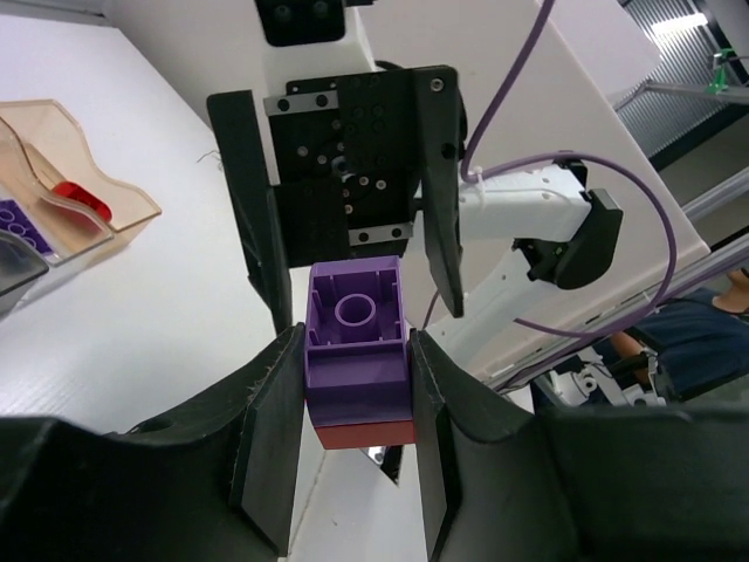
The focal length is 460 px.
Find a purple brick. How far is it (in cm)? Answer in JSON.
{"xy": [357, 381], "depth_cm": 13.4}
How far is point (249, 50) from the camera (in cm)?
82.5
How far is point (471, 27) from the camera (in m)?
0.746
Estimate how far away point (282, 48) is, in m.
0.232
